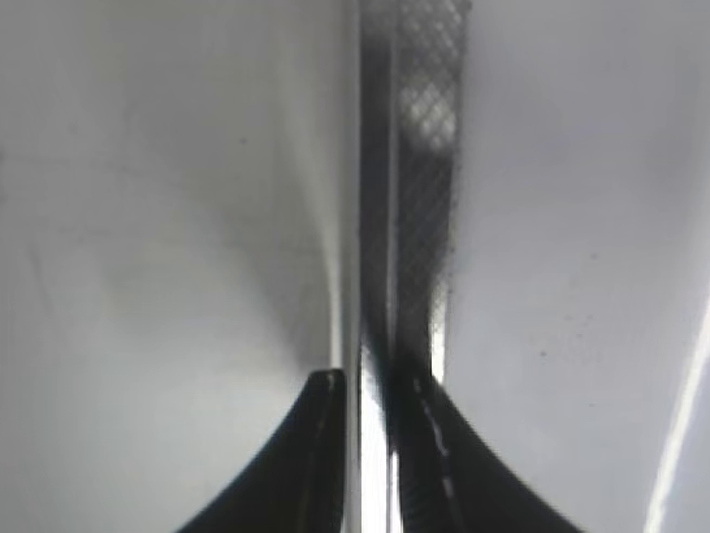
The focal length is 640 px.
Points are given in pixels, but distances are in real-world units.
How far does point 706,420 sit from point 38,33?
0.149 meters

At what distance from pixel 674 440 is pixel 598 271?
49mm

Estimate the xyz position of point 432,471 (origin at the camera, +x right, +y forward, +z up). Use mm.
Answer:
(10, 85, -27)

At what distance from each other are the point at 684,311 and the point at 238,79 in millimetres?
95

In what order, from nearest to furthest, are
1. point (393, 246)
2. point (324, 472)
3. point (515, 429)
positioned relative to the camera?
1. point (324, 472)
2. point (393, 246)
3. point (515, 429)

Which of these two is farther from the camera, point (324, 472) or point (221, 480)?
point (221, 480)

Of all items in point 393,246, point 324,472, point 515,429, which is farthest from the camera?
point 515,429

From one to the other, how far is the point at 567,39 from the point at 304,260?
0.193 ft

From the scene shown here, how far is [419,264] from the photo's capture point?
113mm

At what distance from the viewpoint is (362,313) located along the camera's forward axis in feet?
0.391

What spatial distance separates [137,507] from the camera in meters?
0.145

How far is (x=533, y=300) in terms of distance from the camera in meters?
0.121

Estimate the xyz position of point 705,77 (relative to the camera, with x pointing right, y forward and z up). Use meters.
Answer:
(0.057, 0.105, 0.031)

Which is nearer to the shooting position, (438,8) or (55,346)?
(438,8)

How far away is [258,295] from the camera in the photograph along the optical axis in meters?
0.124

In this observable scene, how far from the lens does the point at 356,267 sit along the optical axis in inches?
4.57

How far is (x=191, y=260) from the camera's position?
4.71 inches

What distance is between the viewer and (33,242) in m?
0.116

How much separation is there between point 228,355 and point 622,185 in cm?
8.1

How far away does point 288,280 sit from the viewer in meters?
0.123

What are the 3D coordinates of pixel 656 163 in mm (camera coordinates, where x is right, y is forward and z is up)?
(52, 111, 18)

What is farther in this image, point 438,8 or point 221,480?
point 221,480

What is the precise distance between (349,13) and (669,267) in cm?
7.5
